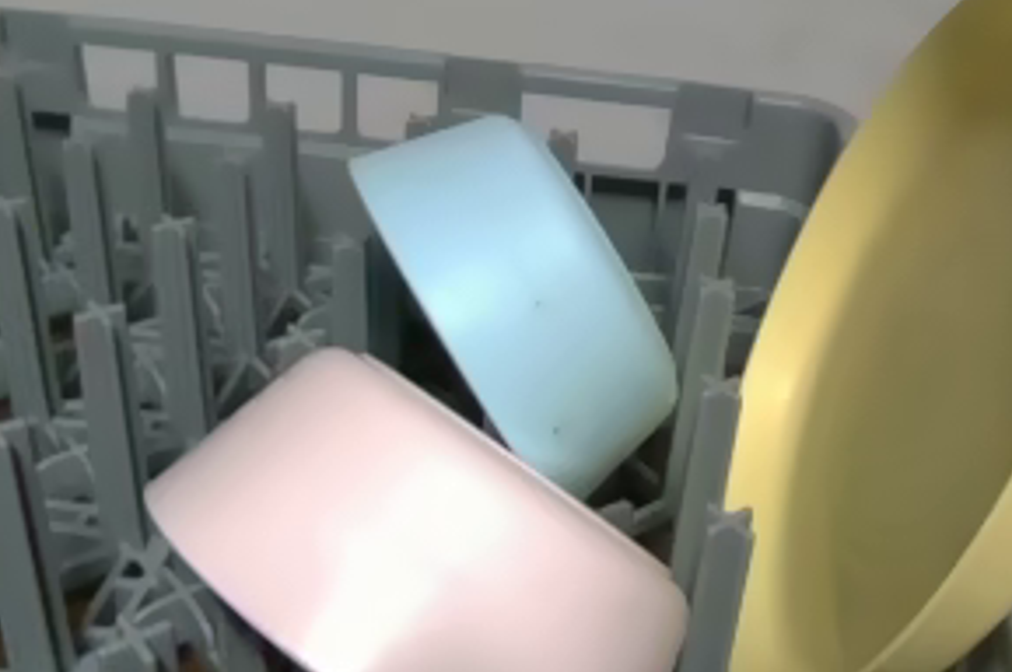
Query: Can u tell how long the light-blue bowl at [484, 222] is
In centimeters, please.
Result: 10cm
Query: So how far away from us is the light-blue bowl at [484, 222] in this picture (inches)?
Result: 11in
